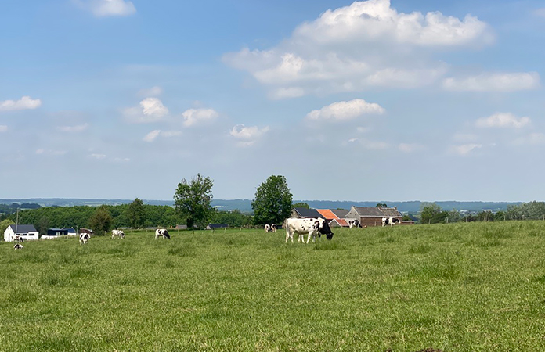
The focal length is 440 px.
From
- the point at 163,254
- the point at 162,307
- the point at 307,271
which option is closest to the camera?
the point at 162,307

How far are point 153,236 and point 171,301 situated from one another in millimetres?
48347

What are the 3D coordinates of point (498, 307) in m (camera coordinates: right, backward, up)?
(4.45, -8.59, -2.60)

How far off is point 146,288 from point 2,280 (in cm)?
707

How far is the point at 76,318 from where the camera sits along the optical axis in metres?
10.1

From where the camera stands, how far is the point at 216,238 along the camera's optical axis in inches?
1396

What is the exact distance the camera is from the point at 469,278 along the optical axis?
1154 centimetres

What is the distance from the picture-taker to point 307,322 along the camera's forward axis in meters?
8.42

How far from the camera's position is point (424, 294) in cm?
1020

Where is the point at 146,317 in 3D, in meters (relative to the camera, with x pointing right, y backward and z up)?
(-2.79, -9.68, -3.16)

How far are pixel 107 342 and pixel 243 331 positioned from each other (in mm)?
2474

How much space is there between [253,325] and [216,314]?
1.35 m

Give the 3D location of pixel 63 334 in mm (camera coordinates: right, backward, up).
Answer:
(-4081, -8492, -3090)

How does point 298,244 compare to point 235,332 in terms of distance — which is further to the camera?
point 298,244

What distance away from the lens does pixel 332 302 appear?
401 inches

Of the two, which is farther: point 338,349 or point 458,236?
point 458,236

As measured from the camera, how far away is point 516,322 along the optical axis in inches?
294

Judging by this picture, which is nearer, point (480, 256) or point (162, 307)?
point (162, 307)

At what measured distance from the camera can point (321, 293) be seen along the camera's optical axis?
36.6 ft

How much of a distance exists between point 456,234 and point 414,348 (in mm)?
22386

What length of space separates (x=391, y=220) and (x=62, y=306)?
69747mm

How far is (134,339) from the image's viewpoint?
7.99m

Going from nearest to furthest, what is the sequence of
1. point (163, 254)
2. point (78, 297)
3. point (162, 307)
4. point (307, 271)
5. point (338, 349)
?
point (338, 349) → point (162, 307) → point (78, 297) → point (307, 271) → point (163, 254)
